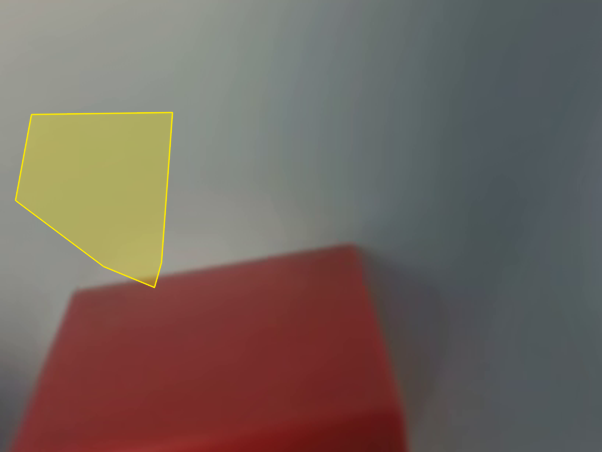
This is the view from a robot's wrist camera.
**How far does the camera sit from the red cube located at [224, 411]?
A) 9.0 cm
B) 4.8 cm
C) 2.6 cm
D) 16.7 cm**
A) 9.0 cm

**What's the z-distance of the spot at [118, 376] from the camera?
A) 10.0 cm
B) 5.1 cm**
A) 10.0 cm

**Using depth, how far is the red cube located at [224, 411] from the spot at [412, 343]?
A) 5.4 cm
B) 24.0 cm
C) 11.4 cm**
A) 5.4 cm

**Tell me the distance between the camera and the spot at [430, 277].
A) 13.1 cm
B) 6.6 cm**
A) 13.1 cm

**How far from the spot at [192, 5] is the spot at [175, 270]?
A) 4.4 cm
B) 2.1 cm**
A) 4.4 cm

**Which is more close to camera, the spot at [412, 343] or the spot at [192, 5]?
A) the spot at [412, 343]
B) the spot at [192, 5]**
B) the spot at [192, 5]

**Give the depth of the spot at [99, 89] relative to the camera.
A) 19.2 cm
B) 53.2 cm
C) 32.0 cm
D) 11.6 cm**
D) 11.6 cm

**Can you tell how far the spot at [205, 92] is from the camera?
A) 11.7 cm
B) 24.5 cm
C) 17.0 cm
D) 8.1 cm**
A) 11.7 cm

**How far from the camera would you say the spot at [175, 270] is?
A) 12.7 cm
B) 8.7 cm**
A) 12.7 cm

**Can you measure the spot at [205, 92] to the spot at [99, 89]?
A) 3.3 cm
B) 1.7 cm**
B) 1.7 cm

